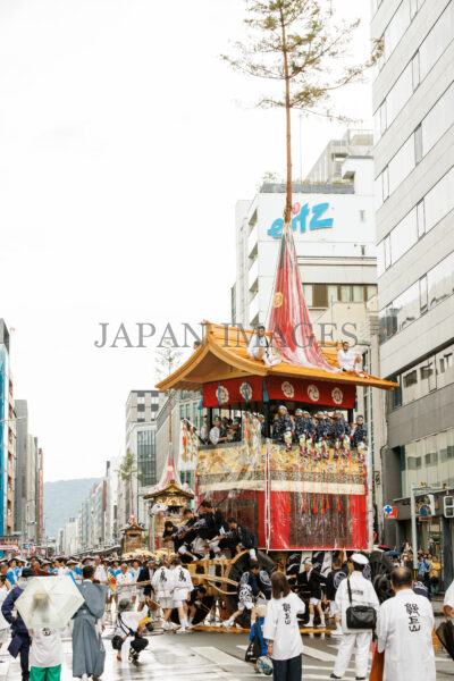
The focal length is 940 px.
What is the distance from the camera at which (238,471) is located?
2364 centimetres

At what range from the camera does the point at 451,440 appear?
125 ft

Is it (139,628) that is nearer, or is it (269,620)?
(269,620)

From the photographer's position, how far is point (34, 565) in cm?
2092

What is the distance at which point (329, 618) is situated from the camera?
23.0 m

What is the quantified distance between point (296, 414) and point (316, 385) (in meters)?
1.83

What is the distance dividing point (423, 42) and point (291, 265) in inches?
747

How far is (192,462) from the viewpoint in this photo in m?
27.2

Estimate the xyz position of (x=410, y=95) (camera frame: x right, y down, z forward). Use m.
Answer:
(8.29, -11.06, 42.53)

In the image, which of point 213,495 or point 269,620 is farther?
point 213,495

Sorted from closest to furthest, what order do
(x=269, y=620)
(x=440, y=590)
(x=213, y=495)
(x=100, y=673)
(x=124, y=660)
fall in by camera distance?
(x=269, y=620)
(x=100, y=673)
(x=124, y=660)
(x=213, y=495)
(x=440, y=590)

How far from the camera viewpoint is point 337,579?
2062 cm

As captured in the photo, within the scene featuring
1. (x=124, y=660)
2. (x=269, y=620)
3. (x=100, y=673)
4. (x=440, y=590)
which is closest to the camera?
(x=269, y=620)

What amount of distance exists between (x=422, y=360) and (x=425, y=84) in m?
11.9

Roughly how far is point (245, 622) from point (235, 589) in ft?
2.70

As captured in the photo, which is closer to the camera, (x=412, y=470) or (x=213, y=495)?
(x=213, y=495)

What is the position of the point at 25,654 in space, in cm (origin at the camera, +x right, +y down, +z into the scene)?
(-311, 484, 1449)

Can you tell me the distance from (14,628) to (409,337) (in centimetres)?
3062

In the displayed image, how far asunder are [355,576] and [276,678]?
96.8 inches

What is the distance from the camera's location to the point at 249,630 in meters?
21.1

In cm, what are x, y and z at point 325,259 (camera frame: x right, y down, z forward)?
(734, -607, 7031)

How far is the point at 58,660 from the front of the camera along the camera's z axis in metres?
12.0

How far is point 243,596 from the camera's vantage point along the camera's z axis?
1939 centimetres
